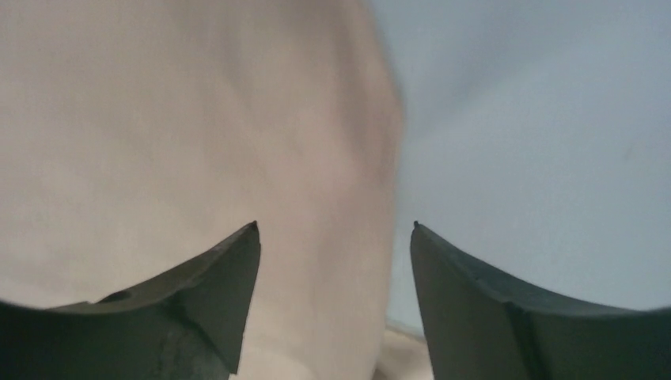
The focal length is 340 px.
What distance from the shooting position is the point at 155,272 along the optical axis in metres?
0.239

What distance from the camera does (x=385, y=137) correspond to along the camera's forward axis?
172 mm

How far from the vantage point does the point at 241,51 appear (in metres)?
0.160

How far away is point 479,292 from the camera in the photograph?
7.9cm

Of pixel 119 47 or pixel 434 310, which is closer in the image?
pixel 434 310

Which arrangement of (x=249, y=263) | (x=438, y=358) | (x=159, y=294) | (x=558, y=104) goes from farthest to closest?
1. (x=558, y=104)
2. (x=249, y=263)
3. (x=438, y=358)
4. (x=159, y=294)

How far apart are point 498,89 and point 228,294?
5.57 inches

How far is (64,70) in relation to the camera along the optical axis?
0.175 meters

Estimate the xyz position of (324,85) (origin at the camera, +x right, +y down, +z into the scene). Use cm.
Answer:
(-0.7, -5.0, 16.3)

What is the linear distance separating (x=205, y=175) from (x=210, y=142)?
0.021m

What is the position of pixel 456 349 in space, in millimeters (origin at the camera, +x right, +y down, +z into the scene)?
(32, 43, 92)

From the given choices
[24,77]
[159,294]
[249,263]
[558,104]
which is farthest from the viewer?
[24,77]

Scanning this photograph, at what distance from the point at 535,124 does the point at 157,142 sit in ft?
0.642

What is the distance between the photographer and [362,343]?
9.73 inches

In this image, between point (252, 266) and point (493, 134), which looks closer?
point (252, 266)

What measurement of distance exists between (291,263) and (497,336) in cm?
16.3

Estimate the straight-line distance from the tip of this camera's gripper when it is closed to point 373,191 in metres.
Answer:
0.046

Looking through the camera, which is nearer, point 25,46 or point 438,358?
point 438,358

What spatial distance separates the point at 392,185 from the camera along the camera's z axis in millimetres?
184

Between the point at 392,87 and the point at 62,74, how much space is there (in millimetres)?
171

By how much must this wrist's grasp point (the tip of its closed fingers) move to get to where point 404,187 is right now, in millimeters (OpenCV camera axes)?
(37, -18, 34)

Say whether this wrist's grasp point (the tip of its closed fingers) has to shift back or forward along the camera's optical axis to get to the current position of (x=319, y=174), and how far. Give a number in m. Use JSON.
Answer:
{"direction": "forward", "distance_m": 0.037}

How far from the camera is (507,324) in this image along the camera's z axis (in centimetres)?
6.5

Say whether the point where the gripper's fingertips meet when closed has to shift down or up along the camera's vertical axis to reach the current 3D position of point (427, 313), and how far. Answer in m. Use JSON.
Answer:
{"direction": "down", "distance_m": 0.027}

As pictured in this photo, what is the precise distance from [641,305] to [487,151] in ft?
0.464

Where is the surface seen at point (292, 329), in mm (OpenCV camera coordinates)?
(-34, 102, 249)

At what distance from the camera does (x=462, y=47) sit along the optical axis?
0.487 feet
